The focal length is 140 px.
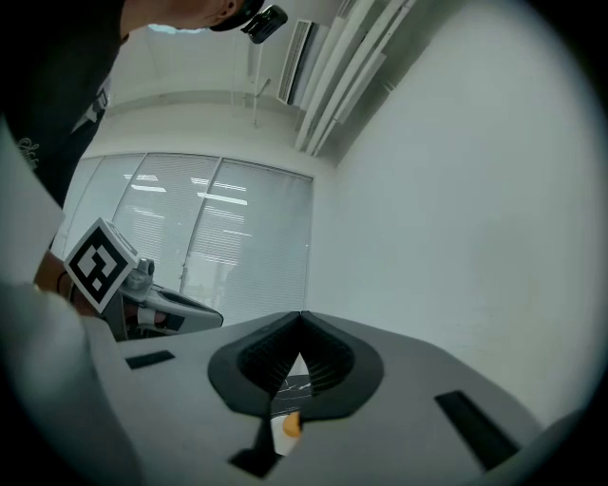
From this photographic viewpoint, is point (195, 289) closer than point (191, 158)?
Yes

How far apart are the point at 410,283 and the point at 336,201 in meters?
1.285

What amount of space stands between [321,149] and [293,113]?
0.910 meters

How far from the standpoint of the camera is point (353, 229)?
1217 mm

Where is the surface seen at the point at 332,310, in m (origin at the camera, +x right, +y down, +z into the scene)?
(0.255, 0.637, 1.217)

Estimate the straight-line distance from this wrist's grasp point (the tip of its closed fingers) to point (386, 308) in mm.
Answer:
830

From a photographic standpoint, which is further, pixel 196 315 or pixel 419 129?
pixel 419 129

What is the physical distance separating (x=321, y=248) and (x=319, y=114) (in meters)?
1.572

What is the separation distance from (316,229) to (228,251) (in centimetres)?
90.9

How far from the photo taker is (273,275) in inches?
50.33

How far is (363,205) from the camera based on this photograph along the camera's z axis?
1.141m

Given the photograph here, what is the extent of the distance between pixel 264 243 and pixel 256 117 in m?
2.048

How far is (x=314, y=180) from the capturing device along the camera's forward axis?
174.5 cm

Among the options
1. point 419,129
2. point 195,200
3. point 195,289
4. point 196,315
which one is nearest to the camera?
point 196,315

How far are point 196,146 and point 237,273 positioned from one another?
1.657 m

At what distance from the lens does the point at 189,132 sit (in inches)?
53.28

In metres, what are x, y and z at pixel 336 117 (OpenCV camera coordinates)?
(0.356, -1.386, 1.293)

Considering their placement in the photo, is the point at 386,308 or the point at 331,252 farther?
the point at 331,252

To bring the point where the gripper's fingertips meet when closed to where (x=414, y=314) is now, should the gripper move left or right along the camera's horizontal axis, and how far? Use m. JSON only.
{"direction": "right", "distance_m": 0.522}

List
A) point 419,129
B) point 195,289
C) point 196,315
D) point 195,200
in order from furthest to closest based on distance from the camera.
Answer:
point 195,200 → point 195,289 → point 419,129 → point 196,315

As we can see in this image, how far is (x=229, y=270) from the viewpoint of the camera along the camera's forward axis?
1164 mm

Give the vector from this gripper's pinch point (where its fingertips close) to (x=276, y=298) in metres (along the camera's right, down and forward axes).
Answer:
(-0.245, 0.467, 1.122)

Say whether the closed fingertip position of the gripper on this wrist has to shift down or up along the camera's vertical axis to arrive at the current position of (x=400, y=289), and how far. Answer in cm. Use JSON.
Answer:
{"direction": "down", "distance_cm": 20.2}

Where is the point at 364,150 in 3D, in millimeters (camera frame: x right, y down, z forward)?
(603, -921, 1258)

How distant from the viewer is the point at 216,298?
105.7cm

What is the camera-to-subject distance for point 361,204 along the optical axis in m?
1.175

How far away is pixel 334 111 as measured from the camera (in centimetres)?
124.4
